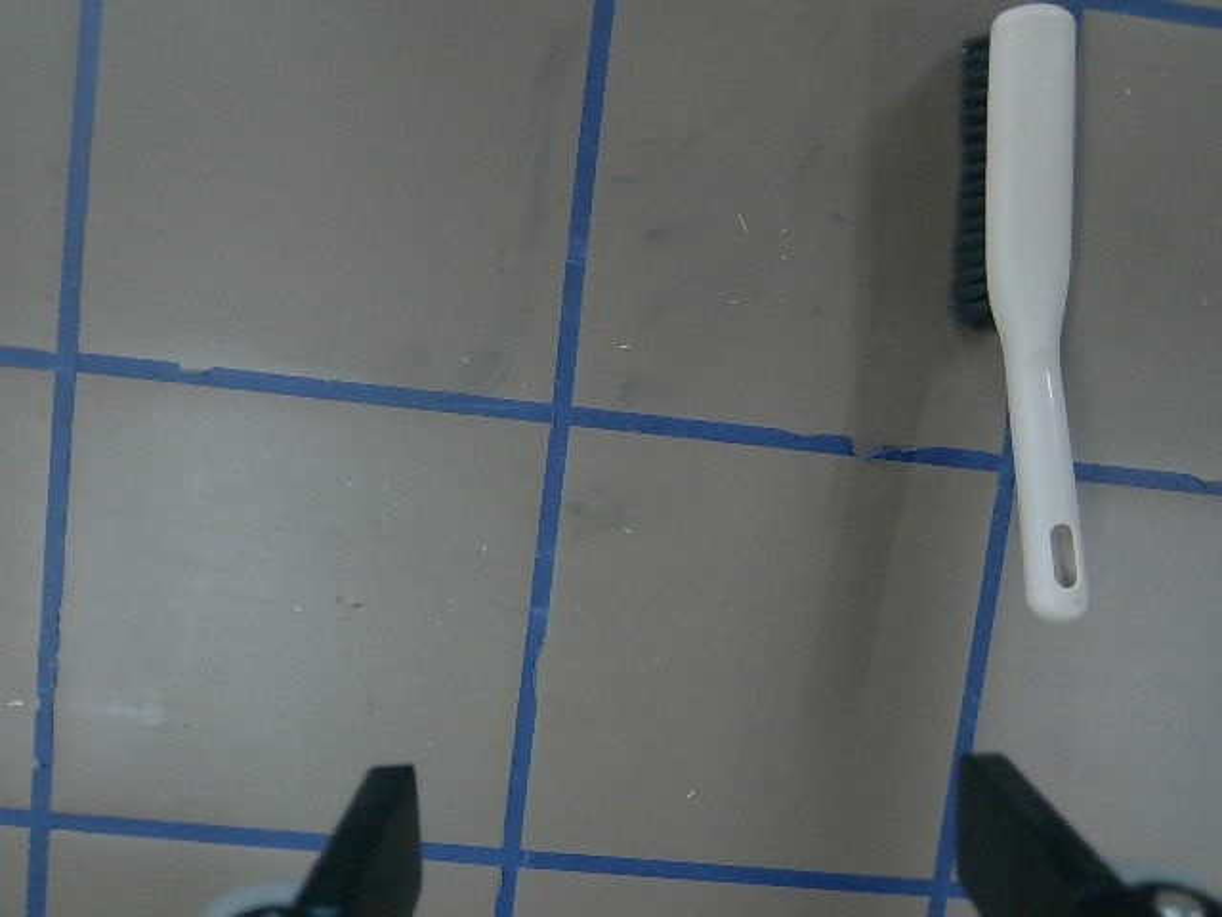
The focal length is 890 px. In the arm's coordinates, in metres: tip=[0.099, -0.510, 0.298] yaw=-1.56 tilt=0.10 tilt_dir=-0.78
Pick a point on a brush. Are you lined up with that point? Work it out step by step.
Brush: pixel (1016, 128)
Where the gripper would land: (604, 552)
Gap right in the picture ≈ 0.187 m
Gap up in the picture ≈ 0.194 m
Picture right, in the arm's axes = (cos(yaw), sin(yaw)) = (cos(-1.56), sin(-1.56)) = (0.011, -1.000)
Picture up, in the arm's axes = (-sin(yaw), cos(yaw)) = (1.000, 0.011)
Move = gap right × picture right + gap up × picture up = 0.187 × (0.011, -1.000) + 0.194 × (1.000, 0.011) = (0.196, -0.185) m
New position = tip + move = (0.099, -0.510) + (0.196, -0.185) = (0.295, -0.695) m
Distance to move = √(0.196² + (-0.185)²) = 0.270 m
Lined up (within 0.02 m)? 0.270 ≥ 0.02, so no
